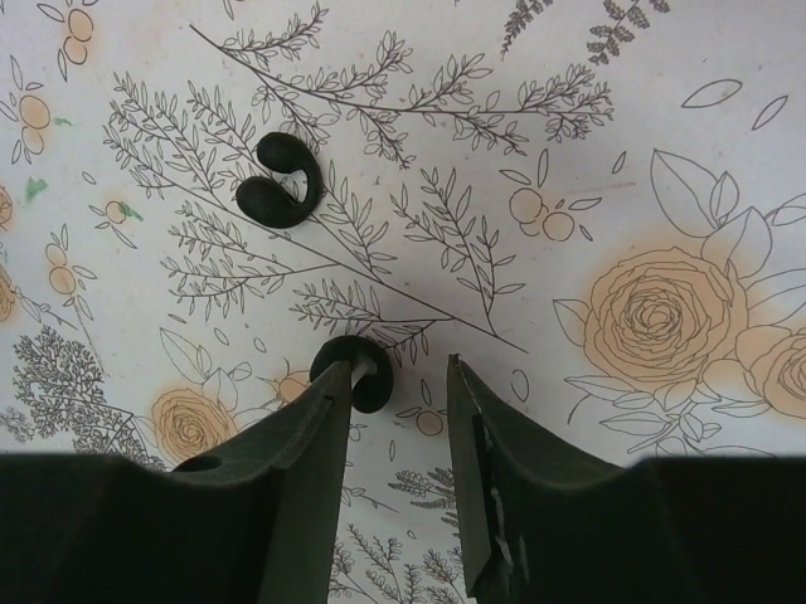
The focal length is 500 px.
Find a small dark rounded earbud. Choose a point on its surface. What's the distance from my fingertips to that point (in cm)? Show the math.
Where the fingertips would meet: at (398, 371), depth ≈ 14.9 cm
Small dark rounded earbud: at (283, 154), depth ≈ 14.0 cm
Ahead = object depth − fingertip depth = 14.0 − 14.9 = -0.9 cm
Right of the fingertips ≈ -3.2 cm
Down from the fingertips ≈ -6.3 cm
Distance = √(ahead² + right² + down²) = √((-0.9)² + (-3.2)² + (-6.3)²) = 7.1 cm
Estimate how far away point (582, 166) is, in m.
0.129
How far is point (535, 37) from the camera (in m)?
0.122
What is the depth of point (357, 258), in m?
0.154
